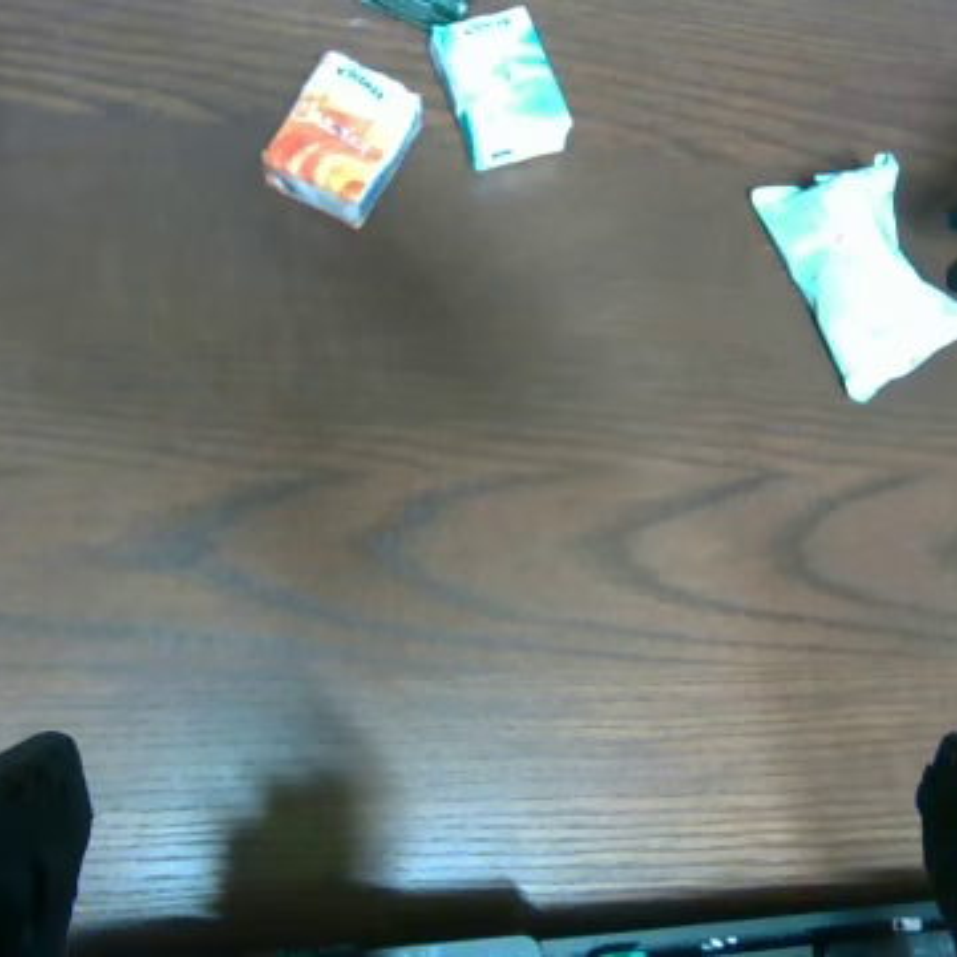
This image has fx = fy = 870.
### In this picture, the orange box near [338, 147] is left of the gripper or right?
Left.

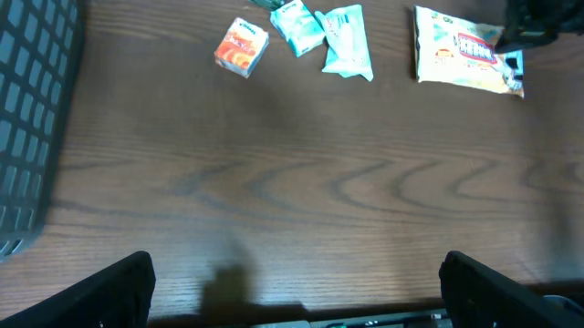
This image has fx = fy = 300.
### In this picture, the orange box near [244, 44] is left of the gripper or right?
Left.

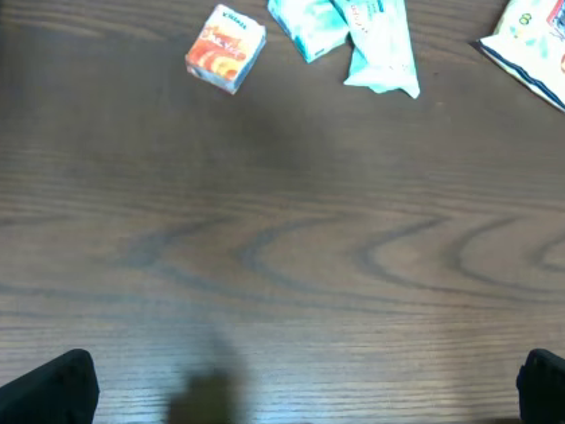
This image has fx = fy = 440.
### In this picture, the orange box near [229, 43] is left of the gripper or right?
Left.

